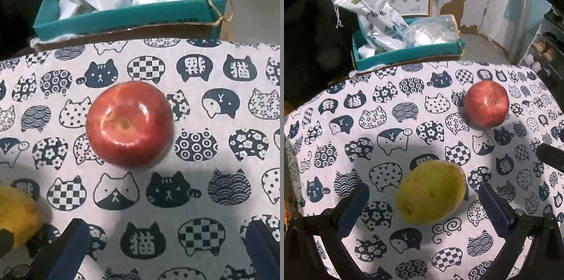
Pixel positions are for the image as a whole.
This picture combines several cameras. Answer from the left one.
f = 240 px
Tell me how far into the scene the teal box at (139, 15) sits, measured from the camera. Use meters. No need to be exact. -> The depth is 0.35 meters.
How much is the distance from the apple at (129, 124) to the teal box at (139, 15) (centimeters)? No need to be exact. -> The distance is about 28 centimeters.
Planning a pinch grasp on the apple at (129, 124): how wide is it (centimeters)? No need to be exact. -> Best guess: 7 centimeters.
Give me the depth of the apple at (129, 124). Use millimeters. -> Roughly 177 millimeters.
